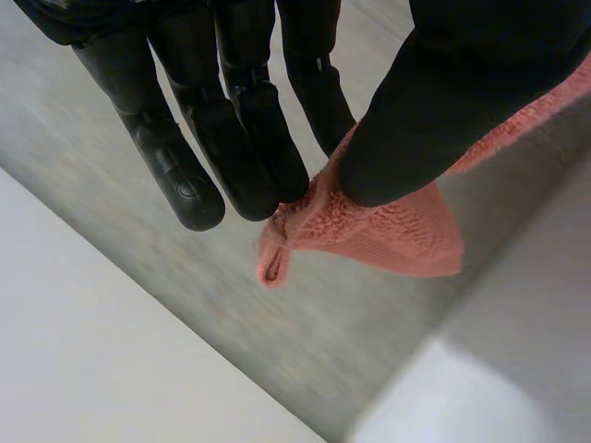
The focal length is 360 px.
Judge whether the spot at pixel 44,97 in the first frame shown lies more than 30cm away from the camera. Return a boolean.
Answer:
True
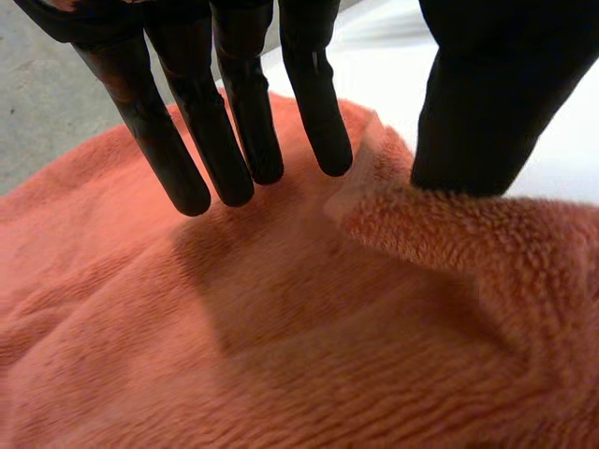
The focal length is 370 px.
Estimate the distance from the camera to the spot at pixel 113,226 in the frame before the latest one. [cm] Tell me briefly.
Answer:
59.6cm from the camera.
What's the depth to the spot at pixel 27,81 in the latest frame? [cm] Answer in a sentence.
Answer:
It's 53.5cm away.
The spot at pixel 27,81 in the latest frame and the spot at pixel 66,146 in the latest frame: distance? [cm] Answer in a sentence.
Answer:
I'd say 10.1cm.
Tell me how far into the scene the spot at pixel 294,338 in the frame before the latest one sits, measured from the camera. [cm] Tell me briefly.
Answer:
57.7cm.
